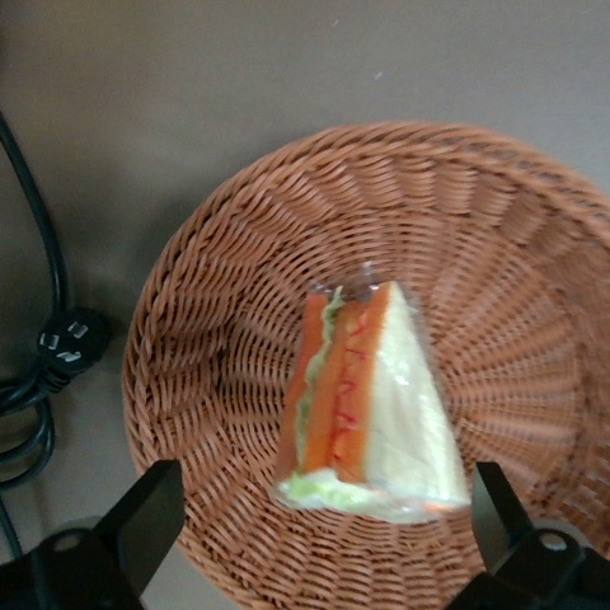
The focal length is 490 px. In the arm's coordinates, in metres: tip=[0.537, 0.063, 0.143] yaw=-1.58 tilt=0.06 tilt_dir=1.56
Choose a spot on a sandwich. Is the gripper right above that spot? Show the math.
Sandwich: at (371, 400)
Going straight down, the gripper lands at: (338, 444)
Error right in the image ≈ 0.011 m
Error up in the image ≈ 0.010 m
Image right, in the arm's axes = (cos(yaw), sin(yaw)) = (cos(-1.58), sin(-1.58)) = (-0.009, -1.000)
Image up, in the arm's axes = (-sin(yaw), cos(yaw)) = (1.000, -0.009)
Move = error right × image right + error up × image up = 0.011 × (-0.009, -1.000) + 0.010 × (1.000, -0.009) = (0.010, -0.011) m
New position = tip + move = (0.537, 0.063) + (0.010, -0.011) = (0.547, 0.052) m
Length of the move = √(0.010² + (-0.011)²) = 0.015 m
Lined up (within 0.02 m)? 0.015 < 0.02, so yes
